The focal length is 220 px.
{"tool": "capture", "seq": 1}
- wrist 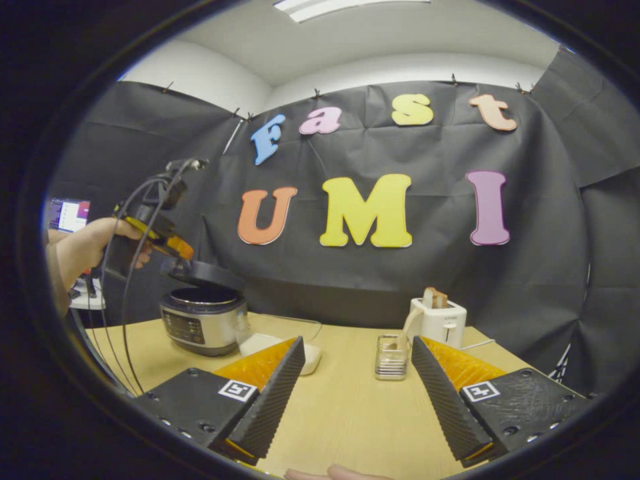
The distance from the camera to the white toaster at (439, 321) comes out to 440 mm.
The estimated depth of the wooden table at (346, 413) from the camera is 262 mm.
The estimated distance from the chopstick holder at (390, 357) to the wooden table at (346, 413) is 185 mm.
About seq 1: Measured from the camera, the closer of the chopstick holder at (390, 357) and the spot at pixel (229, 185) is the chopstick holder at (390, 357).
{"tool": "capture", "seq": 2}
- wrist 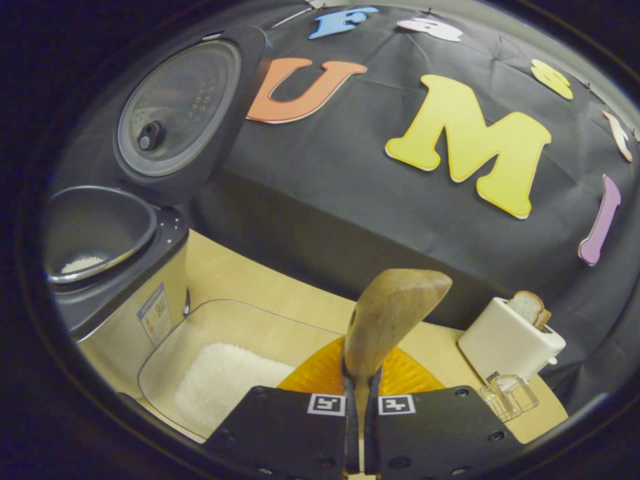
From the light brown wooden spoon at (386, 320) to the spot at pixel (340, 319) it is 299 mm.
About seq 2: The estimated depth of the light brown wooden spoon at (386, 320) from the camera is 81 mm.
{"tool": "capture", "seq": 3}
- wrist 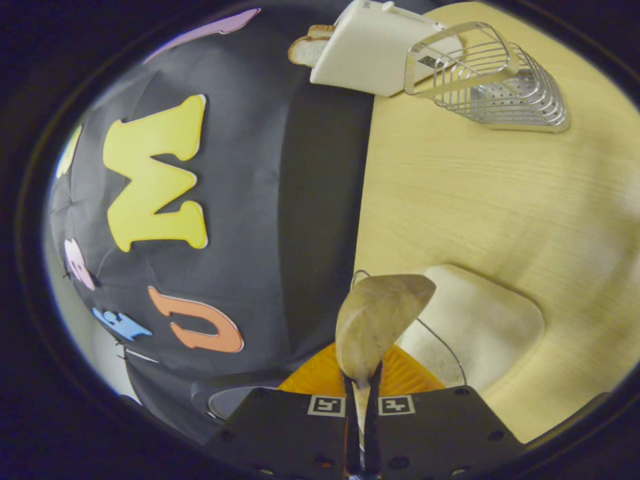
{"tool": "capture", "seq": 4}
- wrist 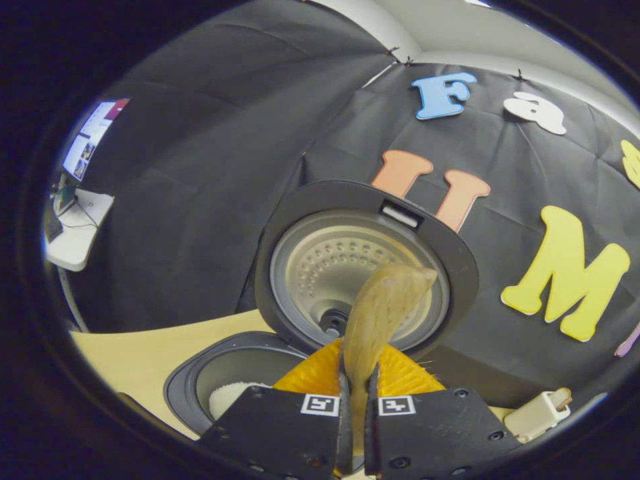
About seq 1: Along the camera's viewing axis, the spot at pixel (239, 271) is 1023 mm out.
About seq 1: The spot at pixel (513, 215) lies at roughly 568 mm from the camera.
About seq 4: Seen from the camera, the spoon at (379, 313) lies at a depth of 86 mm.
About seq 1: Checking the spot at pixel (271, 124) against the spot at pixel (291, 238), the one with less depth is the spot at pixel (291, 238).
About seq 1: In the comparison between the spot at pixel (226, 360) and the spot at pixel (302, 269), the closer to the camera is the spot at pixel (226, 360).
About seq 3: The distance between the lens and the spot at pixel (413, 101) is 283 mm.
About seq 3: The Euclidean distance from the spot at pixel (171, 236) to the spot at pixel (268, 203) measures 243 mm.
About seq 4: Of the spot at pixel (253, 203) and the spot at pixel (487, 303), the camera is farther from the spot at pixel (253, 203).
